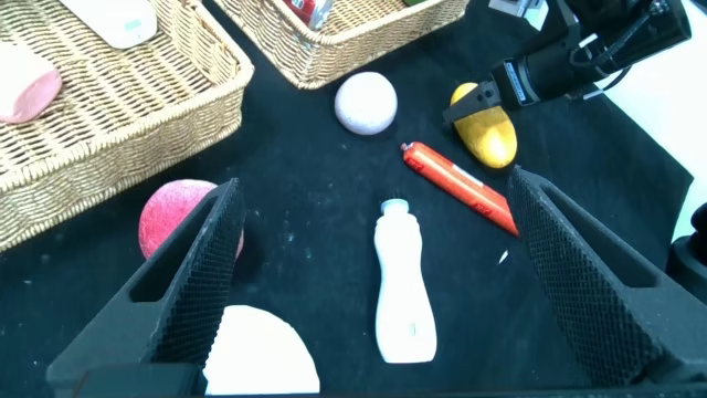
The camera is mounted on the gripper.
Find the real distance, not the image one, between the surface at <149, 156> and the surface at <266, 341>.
about 16.2 cm
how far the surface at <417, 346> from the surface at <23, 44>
about 39.7 cm
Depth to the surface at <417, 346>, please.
about 26.6 cm
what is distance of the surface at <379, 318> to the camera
about 27.8 cm
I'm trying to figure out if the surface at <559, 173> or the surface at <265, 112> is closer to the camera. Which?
the surface at <265, 112>
